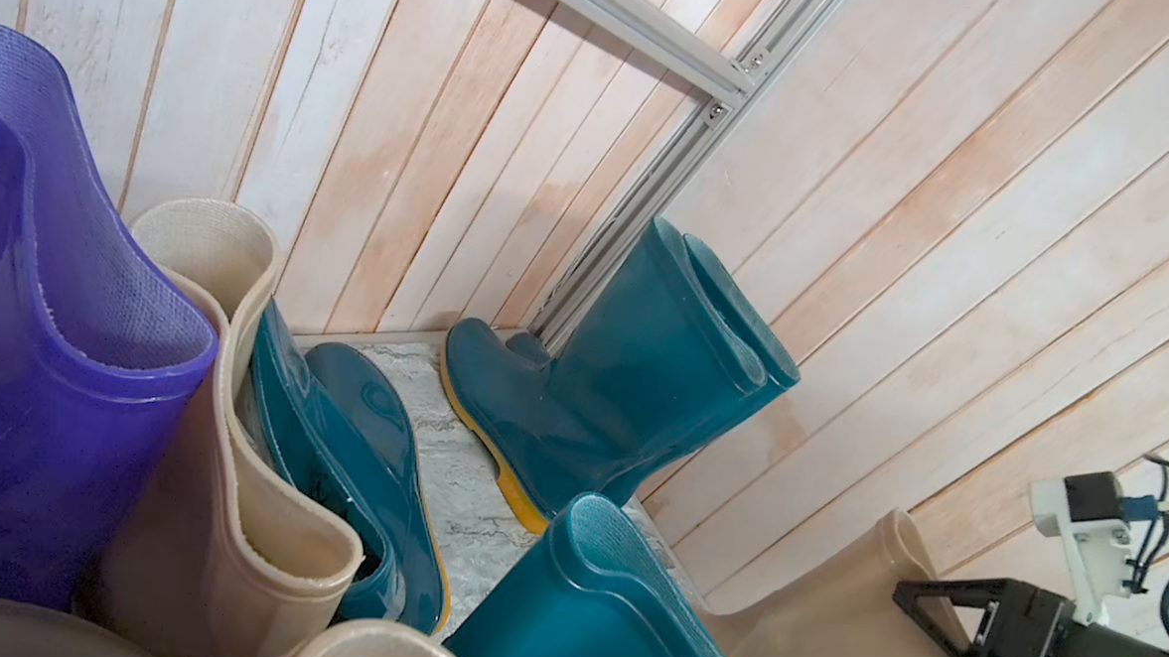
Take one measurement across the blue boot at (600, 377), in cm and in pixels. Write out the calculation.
Actual span ~ 27.4 cm
Edges: (486, 444), (742, 295)
Span in the image = sqrt((742 - 486)**2 + (444 - 295)**2) = 296 px
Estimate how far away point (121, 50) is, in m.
0.385
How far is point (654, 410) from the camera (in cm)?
56.3
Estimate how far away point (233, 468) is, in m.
0.212
